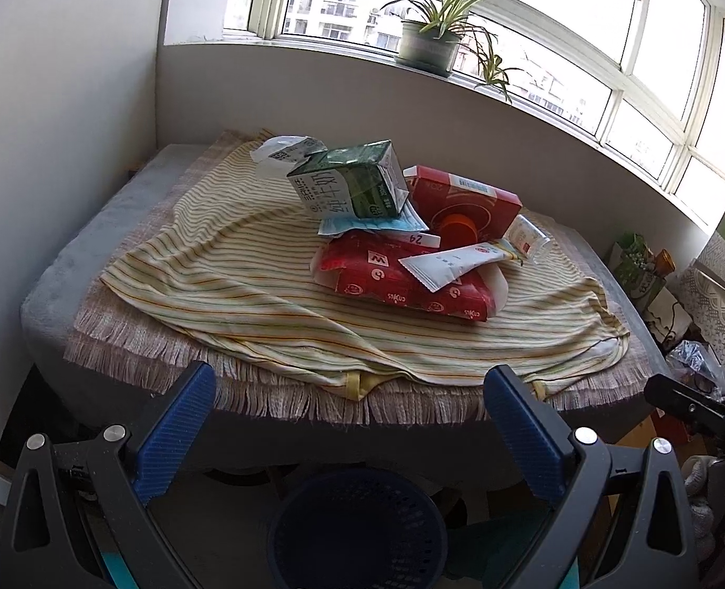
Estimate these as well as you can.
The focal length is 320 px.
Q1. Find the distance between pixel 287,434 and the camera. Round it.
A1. About 0.22 m from the camera.

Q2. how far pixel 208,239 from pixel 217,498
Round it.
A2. Around 0.68 m, point to point.

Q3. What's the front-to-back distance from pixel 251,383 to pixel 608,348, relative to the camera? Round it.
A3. Approximately 0.09 m.

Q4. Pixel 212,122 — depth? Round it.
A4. The camera is 0.48 m from pixel 212,122.

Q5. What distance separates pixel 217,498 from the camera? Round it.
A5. Close to 0.62 m.

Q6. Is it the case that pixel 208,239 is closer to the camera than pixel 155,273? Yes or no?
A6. no

